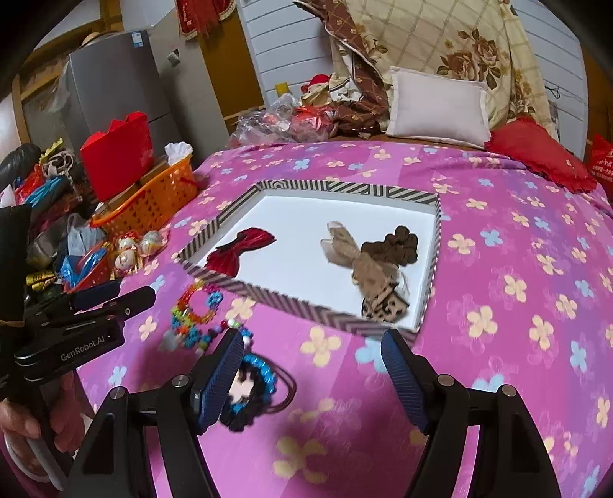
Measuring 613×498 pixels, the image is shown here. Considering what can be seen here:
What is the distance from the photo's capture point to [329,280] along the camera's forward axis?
27.1cm

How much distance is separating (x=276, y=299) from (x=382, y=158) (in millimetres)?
447

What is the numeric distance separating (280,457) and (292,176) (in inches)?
20.55

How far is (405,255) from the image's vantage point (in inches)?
9.81

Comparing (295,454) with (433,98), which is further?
(433,98)

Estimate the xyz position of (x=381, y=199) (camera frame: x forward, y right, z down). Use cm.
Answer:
(34.3, 11.4, -11.3)

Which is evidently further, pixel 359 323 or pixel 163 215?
pixel 163 215

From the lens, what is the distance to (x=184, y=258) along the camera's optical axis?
0.33 metres

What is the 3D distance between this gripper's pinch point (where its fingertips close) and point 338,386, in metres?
0.09

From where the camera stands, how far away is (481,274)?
0.743ft

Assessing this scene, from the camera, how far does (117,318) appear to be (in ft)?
0.37

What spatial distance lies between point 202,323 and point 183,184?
17.49 inches

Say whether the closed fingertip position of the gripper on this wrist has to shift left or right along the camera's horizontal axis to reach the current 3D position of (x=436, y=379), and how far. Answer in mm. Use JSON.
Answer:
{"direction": "right", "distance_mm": 46}

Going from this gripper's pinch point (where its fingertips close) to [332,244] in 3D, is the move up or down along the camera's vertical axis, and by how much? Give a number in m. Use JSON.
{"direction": "up", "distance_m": 0.068}

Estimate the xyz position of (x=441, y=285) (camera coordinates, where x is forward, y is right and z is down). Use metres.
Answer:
(0.233, 0.147, 0.015)

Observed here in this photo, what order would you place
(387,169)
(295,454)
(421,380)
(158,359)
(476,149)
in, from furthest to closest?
(476,149)
(387,169)
(158,359)
(295,454)
(421,380)

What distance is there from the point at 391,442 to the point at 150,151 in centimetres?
74.5

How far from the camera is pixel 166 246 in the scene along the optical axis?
1.393ft

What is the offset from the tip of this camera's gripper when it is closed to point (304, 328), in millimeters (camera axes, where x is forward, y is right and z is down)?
(106, -5, 20)

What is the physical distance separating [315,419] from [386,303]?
120mm

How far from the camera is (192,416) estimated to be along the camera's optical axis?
0.06m

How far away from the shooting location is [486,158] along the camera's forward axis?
38.6cm

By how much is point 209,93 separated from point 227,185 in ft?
3.70

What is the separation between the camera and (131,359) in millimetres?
243

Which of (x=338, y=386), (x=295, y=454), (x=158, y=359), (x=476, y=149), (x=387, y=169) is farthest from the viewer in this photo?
(x=476, y=149)

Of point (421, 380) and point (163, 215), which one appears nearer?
point (421, 380)

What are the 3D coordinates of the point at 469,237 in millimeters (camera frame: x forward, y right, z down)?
(271, 224, -48)
